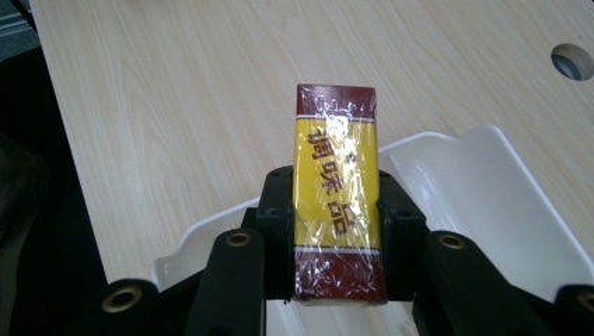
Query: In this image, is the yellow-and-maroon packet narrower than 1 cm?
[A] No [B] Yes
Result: [A]
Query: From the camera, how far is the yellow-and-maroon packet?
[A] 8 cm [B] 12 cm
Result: [A]
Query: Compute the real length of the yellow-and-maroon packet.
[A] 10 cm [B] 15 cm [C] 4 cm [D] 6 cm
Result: [D]
